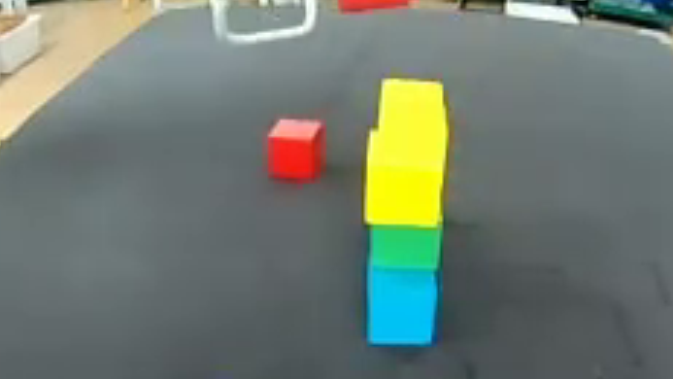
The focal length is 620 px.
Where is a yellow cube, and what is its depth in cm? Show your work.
Pixel: (400, 161)
Edges: (402, 226), (407, 133)
Size in pixels = √((407 - 402)² + (226 - 133)²) = 93 px
Physical size ≈ 3.8 cm
Depth = focal length · physical size / size in pixels = 620 · 3.8 / 93 = 25.3 cm
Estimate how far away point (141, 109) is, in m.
0.477
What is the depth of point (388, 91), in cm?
28.8
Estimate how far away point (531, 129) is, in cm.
46.6
